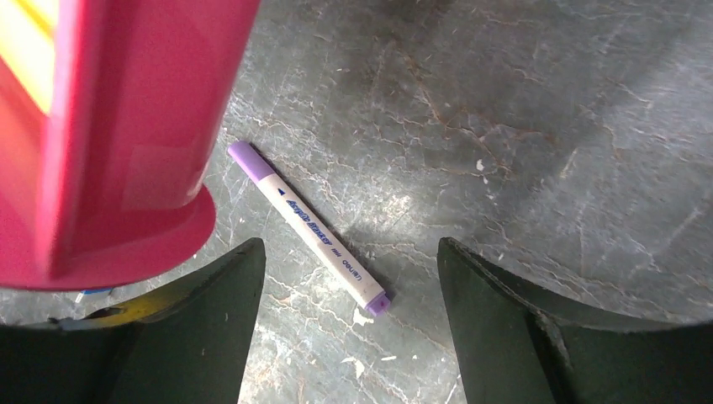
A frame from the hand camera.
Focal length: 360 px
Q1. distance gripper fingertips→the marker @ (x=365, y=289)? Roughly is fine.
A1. ~0.03 metres

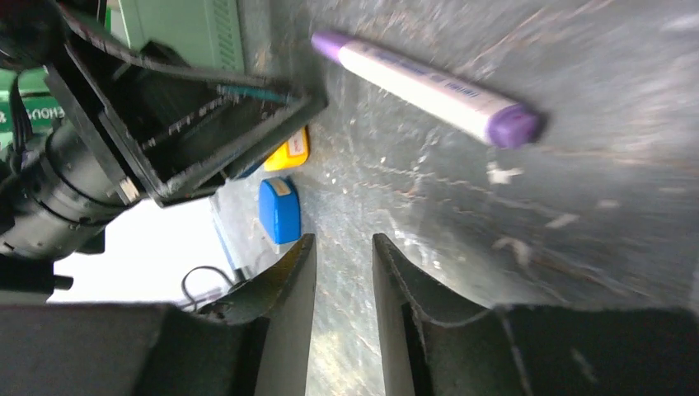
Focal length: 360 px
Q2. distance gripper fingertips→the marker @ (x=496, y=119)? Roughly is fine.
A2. ~0.08 metres

